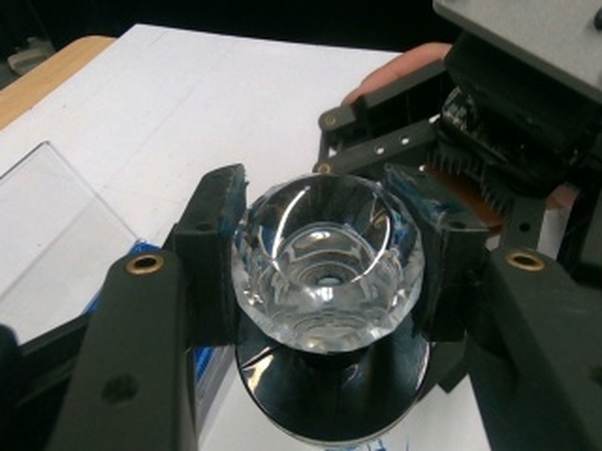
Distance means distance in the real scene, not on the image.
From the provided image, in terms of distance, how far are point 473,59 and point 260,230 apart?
0.082m

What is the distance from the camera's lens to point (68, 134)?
0.381 metres

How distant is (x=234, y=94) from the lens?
0.417 m

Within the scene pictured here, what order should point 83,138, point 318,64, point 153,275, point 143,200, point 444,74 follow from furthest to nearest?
1. point 318,64
2. point 83,138
3. point 143,200
4. point 444,74
5. point 153,275

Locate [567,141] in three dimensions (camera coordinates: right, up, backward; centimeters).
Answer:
(7.8, 2.4, -12.0)

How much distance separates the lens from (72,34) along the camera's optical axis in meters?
1.127

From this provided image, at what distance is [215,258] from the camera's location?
8.2 centimetres

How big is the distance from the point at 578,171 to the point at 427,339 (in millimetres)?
102

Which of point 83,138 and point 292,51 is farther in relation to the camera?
point 292,51

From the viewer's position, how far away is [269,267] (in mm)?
90

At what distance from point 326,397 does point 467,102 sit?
0.119 metres

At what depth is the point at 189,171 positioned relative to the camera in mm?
341

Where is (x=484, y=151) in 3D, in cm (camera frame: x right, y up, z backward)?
(6.6, 2.7, -14.8)

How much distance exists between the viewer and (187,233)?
0.080 metres

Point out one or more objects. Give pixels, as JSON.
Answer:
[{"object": "faceted glass knob", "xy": [328, 258]}]

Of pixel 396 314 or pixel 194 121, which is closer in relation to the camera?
pixel 396 314

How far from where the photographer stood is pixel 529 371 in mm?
61

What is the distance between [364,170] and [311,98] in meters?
0.271
